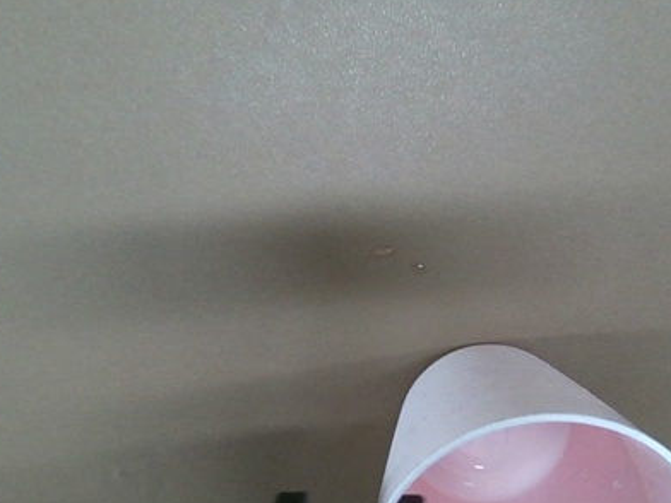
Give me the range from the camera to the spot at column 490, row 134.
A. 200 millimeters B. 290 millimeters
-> A.
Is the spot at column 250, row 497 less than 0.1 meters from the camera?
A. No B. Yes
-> A.
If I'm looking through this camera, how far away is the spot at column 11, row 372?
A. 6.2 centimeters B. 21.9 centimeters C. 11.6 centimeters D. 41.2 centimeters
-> B.
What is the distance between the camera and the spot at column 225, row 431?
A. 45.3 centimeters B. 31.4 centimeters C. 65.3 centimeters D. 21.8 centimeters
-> D.
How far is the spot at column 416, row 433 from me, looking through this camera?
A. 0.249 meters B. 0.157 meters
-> B.
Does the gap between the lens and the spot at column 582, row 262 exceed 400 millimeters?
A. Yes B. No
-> B.
